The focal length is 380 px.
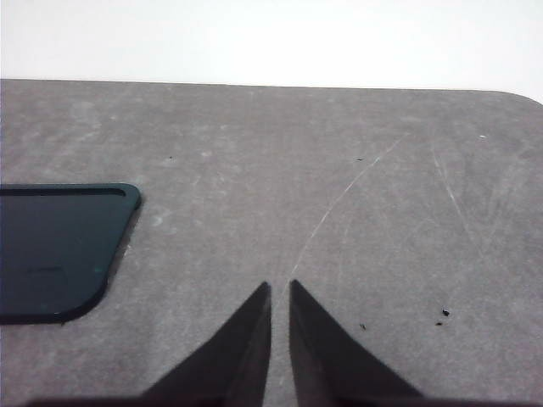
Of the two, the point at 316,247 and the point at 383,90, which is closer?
the point at 316,247

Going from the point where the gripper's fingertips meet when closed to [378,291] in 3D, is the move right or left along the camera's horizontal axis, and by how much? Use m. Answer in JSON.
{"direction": "right", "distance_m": 0.074}

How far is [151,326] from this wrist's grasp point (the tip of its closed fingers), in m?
0.159

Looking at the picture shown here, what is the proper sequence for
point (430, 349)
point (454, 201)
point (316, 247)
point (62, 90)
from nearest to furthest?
point (430, 349)
point (316, 247)
point (454, 201)
point (62, 90)

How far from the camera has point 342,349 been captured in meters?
0.081

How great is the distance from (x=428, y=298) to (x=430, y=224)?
0.098 metres

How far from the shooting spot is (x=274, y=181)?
413mm

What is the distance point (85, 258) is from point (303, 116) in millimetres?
380

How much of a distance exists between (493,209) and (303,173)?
0.647 ft

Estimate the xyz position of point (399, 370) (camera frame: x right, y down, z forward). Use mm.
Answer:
(73, 101, 232)

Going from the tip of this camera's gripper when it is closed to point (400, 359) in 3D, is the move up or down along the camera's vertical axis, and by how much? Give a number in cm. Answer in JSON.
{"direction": "down", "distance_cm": 6.8}

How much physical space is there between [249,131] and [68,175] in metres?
0.225

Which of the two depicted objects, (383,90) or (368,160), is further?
(383,90)

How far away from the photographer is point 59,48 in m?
0.642

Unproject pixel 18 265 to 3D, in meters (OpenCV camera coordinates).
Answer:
(-0.191, 0.047, 0.283)

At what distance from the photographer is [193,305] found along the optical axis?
265 mm

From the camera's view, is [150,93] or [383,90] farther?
[383,90]

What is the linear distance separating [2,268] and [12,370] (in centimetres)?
9.3

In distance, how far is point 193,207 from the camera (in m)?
0.364

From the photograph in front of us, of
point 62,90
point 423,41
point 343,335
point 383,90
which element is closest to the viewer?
point 343,335

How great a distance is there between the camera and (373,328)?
25.7 cm

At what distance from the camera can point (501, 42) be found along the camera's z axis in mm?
670

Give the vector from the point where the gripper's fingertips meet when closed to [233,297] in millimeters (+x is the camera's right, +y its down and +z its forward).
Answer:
(-33, 38, 150)

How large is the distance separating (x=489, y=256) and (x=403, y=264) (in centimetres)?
7.9

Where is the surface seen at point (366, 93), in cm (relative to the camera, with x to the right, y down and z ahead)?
(15.8, -19.5, 68.6)

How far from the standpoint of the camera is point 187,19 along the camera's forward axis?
0.628 m

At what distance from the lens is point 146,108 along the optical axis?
0.571 metres
